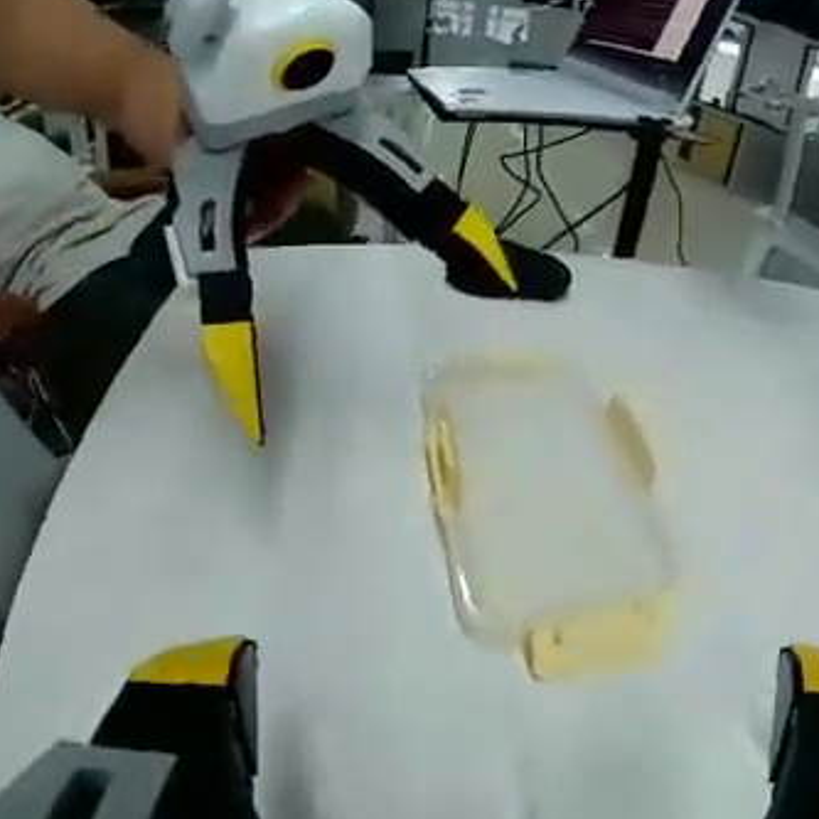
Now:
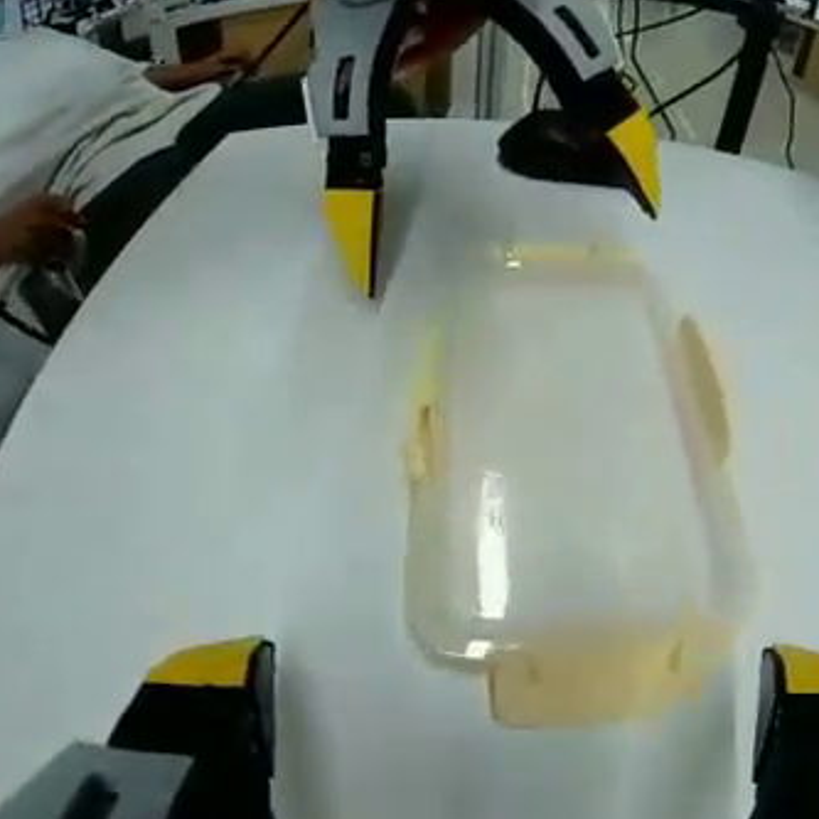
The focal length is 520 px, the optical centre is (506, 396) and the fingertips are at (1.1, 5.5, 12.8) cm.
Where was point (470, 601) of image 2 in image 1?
[503, 593]
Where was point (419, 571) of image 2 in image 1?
[464, 575]
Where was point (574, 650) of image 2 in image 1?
[581, 619]
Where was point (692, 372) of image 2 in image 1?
[620, 432]
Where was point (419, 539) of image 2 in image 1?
[456, 556]
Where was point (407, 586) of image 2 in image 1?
[453, 590]
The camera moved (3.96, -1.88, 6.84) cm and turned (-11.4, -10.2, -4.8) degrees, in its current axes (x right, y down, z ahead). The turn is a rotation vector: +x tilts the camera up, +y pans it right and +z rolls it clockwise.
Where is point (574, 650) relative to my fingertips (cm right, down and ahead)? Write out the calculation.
Same point in image 1: (581, 619)
Lens distortion: large, but it mostly cancels out here
With the camera's turn undone = (581, 619) rotated by (11.4, 10.2, 4.8) degrees = (657, 520)
Shift in y = 520 − 650 = -130 px
Pixels from centre = 520 − 396 = 124 px
Depth = (focal length × move down − pixels from centre × move ahead) ÷ shift = (520 × (-1.88) − 124 × 6.84) ÷ (-130) = (-977.6 − 848.16) ÷ (-130) = -1825.76 ÷ (-130) = 14.0 cm
Right of the camera ≈ 2.0 cm
Down from the camera ≈ 7.5 cm
Offset = (right, down, depth) − fingertips = (2.0, 7.5, 14.0) − (1.1, 5.5, 12.8) = (0.9, 2.0, 1.2) cm
If I closed now, would that point be between the fingertips? no
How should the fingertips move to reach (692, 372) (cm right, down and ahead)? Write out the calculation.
Same point in image 1: (620, 432)
Lens distortion: too large to triangulate
Depth by eye ≈ 21.4 cm
Right of the camera ≈ 8.0 cm
Down from the camera ≈ -1.0 cm
Offset = (right, down, depth) − fingertips = (8.0, -1.0, 21.4) − (1.1, 5.5, 12.8) = (6.9, -6.5, 8.6) cm
If I closed now, would that point be between the fingertips? no
